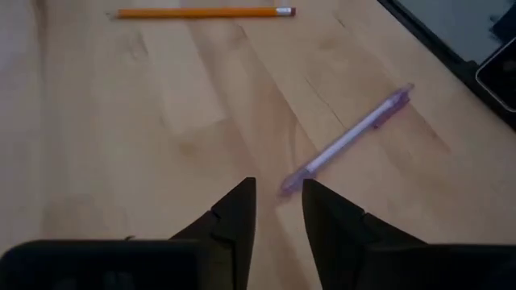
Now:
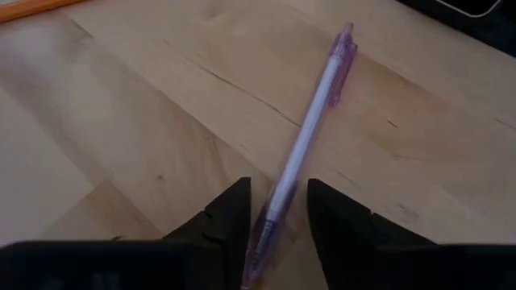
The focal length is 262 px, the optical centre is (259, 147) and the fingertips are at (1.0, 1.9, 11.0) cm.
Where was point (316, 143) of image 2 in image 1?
[354, 147]
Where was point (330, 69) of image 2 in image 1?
[383, 107]
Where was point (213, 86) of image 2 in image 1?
[307, 92]
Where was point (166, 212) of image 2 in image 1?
[259, 154]
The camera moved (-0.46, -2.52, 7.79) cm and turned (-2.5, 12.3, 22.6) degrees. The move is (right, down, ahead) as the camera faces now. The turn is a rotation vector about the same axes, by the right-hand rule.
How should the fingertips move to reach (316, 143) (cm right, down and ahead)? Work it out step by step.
In image 1: (354, 147)
Lens distortion: small
With the camera's turn undone = (354, 147) rotated by (2.5, -12.3, -22.6) degrees = (287, 112)
Disparity in y = 112 − 143 = -31 px
Pixels from centre = 112 − 147 = -35 px
Depth = (focal length × move down − pixels from centre × move ahead) / disparity = (262 × (-2.52) − (-35) × 7.79) / (-31) = (-660.24 − (-272.65)) / (-31) = -387.59 / (-31) = 12.5 cm
Right of the camera = (x − centre x) × depth / focal length = (316 − 259) × 12.5 / 262 = 2.7 cm
Down from the camera = (y − centre y) × depth / focal length = (143 − 147) × 12.5 / 262 = -0.2 cm
From the fingertips = (right, down, depth) − fingertips = (2.7, -0.2, 12.5) − (1.0, 1.9, 11.0) = (1.7, -2.1, 1.5) cm
Between the fingers? no
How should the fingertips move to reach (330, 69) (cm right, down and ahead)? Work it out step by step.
In image 1: (383, 107)
Lens distortion: small
With the camera's turn undone = (383, 107) rotated by (2.5, -12.3, -22.6) degrees = (297, 67)
Disparity in x = 297 − 330 = -33 px
Pixels from centre = 297 − 259 = 38 px
Depth = (focal length × move right − pixels from centre × move ahead) / disparity = (262 × (-0.46) − 38 × 7.79) / (-33) = (-120.52 − 296.02) / (-33) = -416.54 / (-33) = 12.6 cm
Right of the camera = (x − centre x) × depth / focal length = (330 − 259) × 12.6 / 262 = 3.4 cm
Down from the camera = (y − centre y) × depth / focal length = (69 − 147) × 12.6 / 262 = -3.8 cm
From the fingertips = (right, down, depth) − fingertips = (3.4, -3.8, 12.6) − (1.0, 1.9, 11.0) = (2.4, -5.7, 1.6) cm
Between the fingers? no
